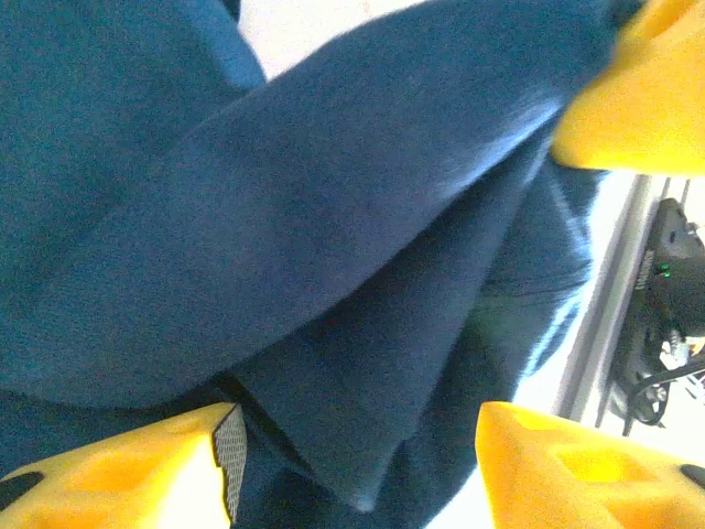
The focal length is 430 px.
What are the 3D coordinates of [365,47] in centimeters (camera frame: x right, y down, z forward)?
(0.2, -4.0, 8.0)

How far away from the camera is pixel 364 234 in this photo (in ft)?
0.283

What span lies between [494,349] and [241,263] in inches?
2.77

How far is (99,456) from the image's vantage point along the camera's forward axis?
69 mm

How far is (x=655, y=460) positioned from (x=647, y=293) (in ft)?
1.054

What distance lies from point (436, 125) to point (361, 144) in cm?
1.4

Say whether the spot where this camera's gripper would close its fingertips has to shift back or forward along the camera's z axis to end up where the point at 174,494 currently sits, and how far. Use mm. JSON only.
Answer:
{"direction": "back", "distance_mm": 32}

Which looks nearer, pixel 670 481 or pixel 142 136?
pixel 670 481

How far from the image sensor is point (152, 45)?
0.407 ft

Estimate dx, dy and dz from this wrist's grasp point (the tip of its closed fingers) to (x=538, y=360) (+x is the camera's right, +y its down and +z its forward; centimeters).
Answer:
(4.7, -0.9, 2.0)

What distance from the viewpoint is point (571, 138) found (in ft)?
0.321

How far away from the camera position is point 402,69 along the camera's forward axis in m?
0.078

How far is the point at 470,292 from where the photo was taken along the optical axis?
102 millimetres

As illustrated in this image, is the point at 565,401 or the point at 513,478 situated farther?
the point at 565,401

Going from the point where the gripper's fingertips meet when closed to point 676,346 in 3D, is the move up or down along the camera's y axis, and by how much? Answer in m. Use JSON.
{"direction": "down", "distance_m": 0.029}

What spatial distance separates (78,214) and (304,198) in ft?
0.211

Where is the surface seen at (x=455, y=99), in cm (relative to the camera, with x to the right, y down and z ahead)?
(1.8, -2.9, 7.7)

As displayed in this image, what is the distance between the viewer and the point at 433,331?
104 mm

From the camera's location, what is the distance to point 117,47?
0.120 metres

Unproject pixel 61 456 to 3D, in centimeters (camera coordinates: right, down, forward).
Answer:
(-4.7, 3.1, 6.9)

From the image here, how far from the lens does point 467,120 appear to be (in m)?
0.078

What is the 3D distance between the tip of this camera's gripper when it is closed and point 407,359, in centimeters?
2.1

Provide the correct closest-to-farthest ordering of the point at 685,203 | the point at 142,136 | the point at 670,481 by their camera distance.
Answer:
the point at 670,481, the point at 142,136, the point at 685,203

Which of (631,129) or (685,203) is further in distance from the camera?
(685,203)

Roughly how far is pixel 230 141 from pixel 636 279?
35.3 cm

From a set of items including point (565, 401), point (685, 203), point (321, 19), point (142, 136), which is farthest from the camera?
point (685, 203)

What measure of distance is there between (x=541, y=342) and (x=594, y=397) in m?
0.206
